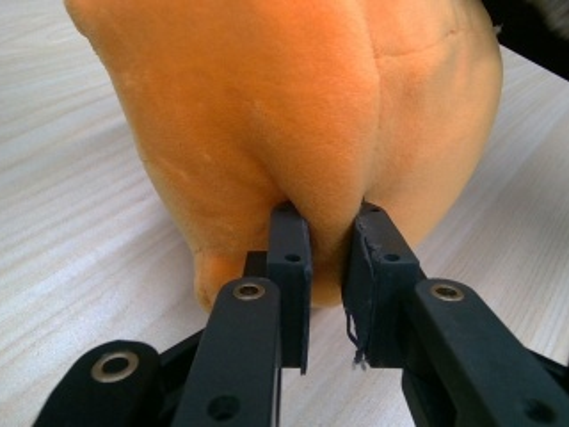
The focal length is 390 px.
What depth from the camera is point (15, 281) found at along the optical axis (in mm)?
133

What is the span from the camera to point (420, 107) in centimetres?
11.5

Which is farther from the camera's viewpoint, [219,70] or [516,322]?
[516,322]

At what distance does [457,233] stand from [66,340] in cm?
17.0

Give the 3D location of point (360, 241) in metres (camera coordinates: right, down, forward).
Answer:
(0.017, 0.006, 0.086)

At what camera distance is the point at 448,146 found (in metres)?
0.13

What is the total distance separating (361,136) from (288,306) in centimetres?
3.8

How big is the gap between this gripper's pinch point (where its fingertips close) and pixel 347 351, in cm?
5.1

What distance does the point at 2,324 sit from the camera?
124mm

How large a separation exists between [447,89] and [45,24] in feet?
0.77

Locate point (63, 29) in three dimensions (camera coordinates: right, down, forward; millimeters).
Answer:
(-131, -109, 230)

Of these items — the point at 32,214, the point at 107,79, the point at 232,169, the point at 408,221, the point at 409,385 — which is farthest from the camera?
the point at 107,79

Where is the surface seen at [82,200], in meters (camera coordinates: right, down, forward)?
(-0.082, -0.005, 0.158)

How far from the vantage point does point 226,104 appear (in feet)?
0.27

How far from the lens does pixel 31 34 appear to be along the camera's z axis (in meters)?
0.22

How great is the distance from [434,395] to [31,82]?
0.734 feet

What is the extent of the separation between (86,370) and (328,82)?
0.06 m

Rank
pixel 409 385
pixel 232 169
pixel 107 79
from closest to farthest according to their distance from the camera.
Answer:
pixel 409 385, pixel 232 169, pixel 107 79

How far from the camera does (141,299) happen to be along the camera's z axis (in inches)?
5.41

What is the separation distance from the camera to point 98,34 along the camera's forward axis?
0.08 meters

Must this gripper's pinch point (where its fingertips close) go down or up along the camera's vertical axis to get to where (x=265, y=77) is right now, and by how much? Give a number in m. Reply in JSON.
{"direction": "up", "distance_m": 0.035}

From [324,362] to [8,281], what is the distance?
112 mm

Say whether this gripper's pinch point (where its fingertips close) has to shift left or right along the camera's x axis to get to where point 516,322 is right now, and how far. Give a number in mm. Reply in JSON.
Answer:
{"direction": "right", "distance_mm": 86}

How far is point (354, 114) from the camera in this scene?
0.260 feet

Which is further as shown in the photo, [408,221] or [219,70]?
[408,221]

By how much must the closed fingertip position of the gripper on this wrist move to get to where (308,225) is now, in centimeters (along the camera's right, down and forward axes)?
(-0.6, -0.5, -1.9)

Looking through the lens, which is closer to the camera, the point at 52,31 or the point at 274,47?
the point at 274,47
